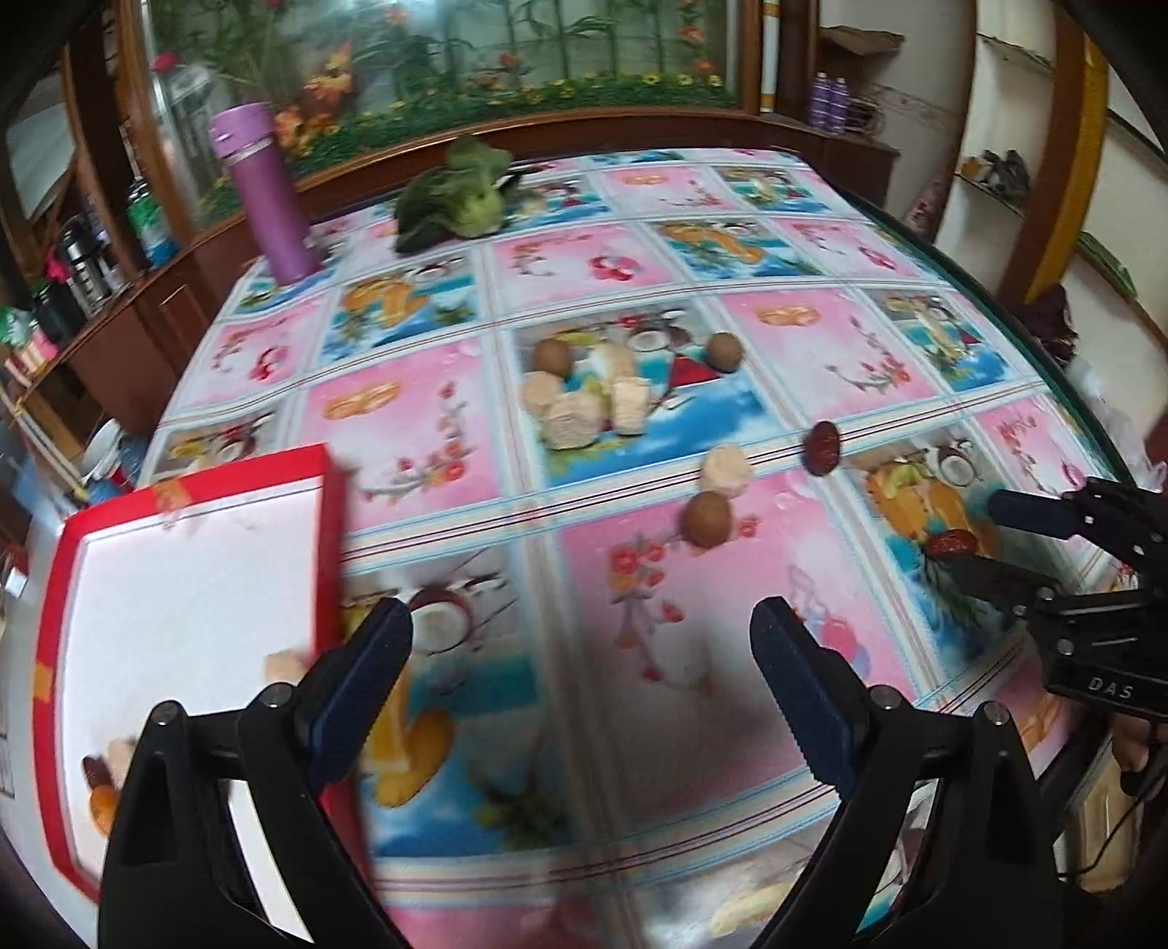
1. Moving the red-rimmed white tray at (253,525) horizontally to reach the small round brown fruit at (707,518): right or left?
right
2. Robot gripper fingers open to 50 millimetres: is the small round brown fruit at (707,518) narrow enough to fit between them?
yep
